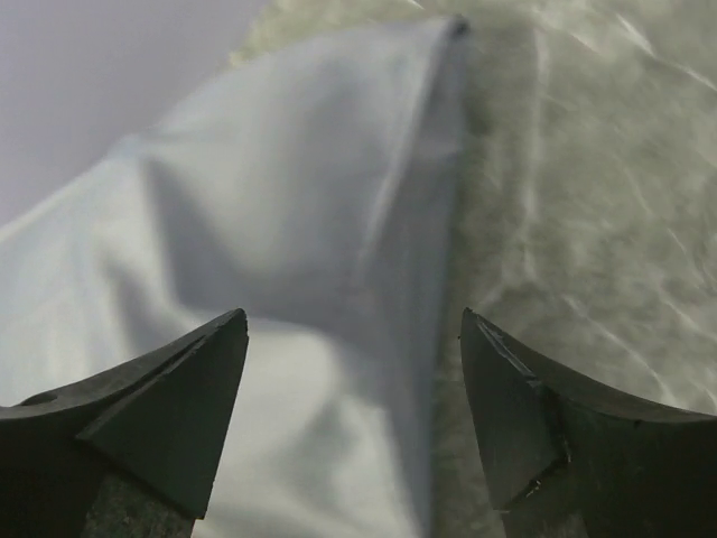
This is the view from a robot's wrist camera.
1. How far is the grey fabric located at (287, 198) from where the picture was taken?
0.226 meters
2. Which way to the grey fabric located at (287, 198) from the tool tip, left or right?
left
